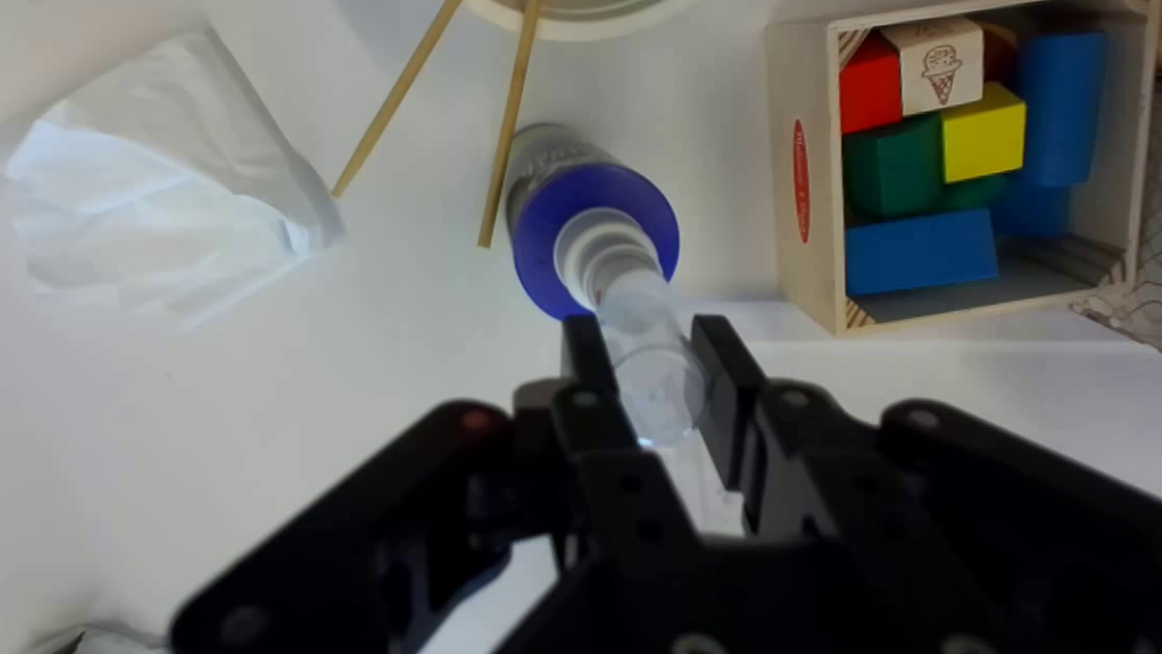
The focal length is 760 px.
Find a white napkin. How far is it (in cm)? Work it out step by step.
Position in the image: (170, 201)
Endpoints: (28, 260), (279, 133)
Size in the image = √((279 - 28)² + (260 - 133)²) = 281 px
Actual size ≈ 13.0 cm
Depth = focal length × actual size / size in the image = 760 × 13.0 / 281 = 35.2 cm
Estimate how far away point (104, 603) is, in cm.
41.7
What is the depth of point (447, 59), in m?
0.342
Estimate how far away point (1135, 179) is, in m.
0.317
